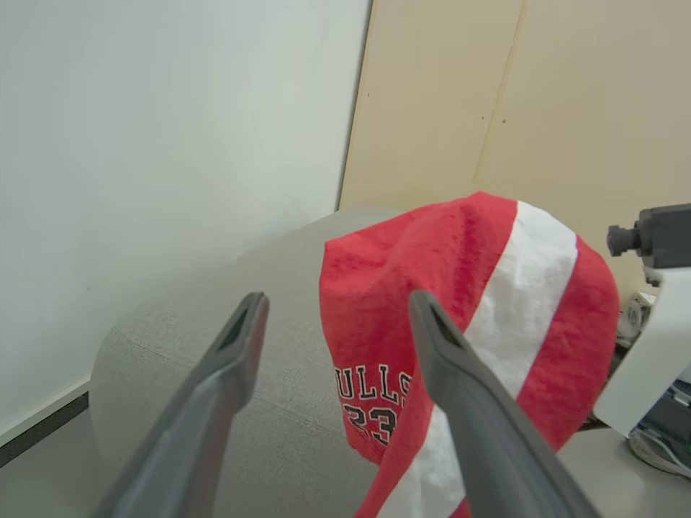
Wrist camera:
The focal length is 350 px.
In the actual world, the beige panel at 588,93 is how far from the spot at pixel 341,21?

0.97 m

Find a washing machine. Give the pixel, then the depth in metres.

no washing machine in this image

